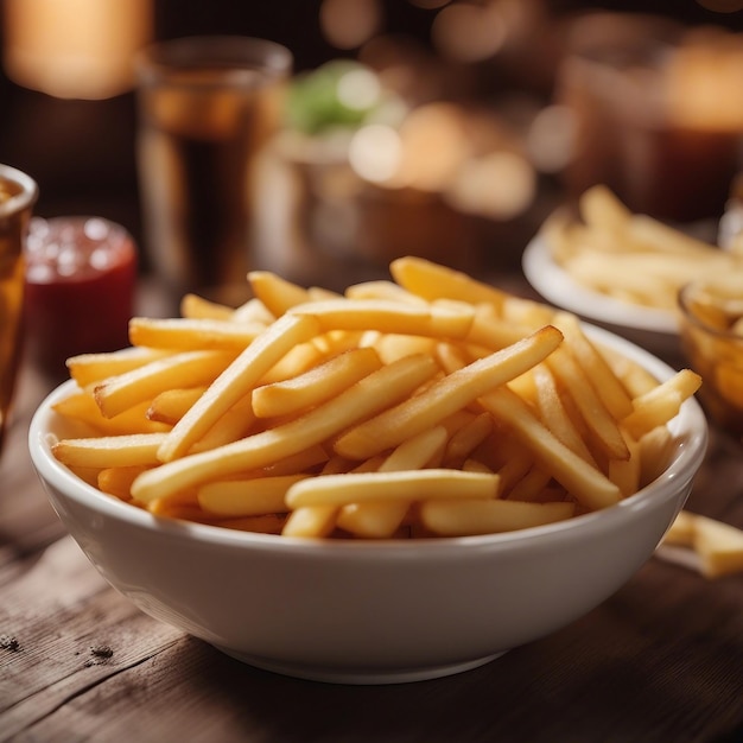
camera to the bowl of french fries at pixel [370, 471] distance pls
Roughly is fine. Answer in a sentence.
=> The bowl of french fries at pixel [370, 471] appears at a camera distance of 474 millimetres.
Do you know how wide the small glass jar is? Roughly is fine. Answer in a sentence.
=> The width across the small glass jar works out to 45 millimetres.
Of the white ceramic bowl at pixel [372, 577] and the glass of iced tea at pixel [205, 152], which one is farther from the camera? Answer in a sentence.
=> Comparing the white ceramic bowl at pixel [372, 577] and the glass of iced tea at pixel [205, 152], the more distant object is the glass of iced tea.
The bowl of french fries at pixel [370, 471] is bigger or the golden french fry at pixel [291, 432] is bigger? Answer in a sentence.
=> When the bowl of french fries at pixel [370, 471] is compared to the golden french fry at pixel [291, 432], the one with the greater longest dimension is the bowl of french fries.
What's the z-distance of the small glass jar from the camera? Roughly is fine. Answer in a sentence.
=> The small glass jar is at a depth of 699 millimetres.
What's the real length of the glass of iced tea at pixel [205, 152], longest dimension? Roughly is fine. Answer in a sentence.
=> In the real world, the longest dimension of the glass of iced tea at pixel [205, 152] is about 119 millimetres.
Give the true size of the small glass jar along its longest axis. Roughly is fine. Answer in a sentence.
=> The longest side of the small glass jar is approximately 66 millimetres.
